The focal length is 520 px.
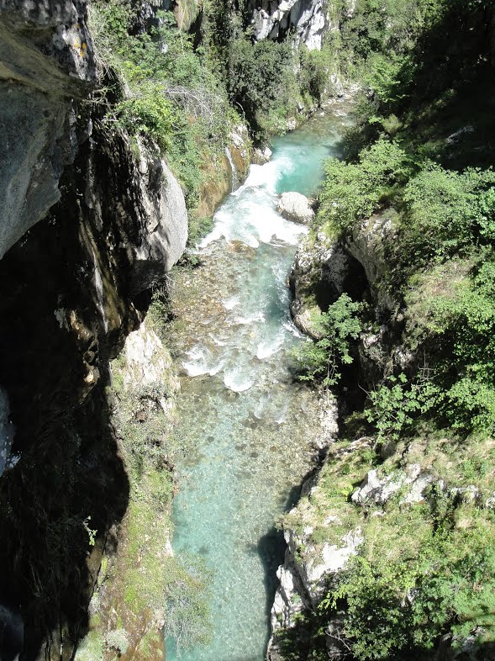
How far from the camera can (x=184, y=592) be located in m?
8.58

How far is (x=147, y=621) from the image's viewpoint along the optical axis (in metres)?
8.16

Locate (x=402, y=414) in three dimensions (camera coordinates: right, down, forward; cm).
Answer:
(254, 136, 840)

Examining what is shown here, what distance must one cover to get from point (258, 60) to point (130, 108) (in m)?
14.7

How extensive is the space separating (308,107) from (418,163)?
15066 mm

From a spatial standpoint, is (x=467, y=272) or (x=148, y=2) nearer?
(x=467, y=272)

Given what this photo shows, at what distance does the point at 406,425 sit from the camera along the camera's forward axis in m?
8.45

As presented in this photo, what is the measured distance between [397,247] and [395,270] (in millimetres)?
528

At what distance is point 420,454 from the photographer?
7.69 meters

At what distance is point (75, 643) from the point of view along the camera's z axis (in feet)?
23.5

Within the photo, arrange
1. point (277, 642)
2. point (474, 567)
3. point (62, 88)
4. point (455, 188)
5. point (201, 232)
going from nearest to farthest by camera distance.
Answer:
point (62, 88) < point (474, 567) < point (277, 642) < point (455, 188) < point (201, 232)

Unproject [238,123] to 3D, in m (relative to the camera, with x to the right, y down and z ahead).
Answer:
(-0.32, -7.57, 18.79)

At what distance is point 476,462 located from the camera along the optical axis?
6.96m

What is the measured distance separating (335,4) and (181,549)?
100ft

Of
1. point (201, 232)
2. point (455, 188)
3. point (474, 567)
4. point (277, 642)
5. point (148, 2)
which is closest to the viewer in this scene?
point (474, 567)

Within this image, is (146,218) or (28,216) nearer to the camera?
(28,216)

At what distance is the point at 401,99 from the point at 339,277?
7.39 m

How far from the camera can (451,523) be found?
6.62 metres

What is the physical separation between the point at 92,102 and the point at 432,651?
6.97 meters

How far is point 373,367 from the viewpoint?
10429mm

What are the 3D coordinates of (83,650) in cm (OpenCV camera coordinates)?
(-219, 429, 725)

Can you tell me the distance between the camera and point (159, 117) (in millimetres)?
6380

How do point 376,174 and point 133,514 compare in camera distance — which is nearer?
point 133,514
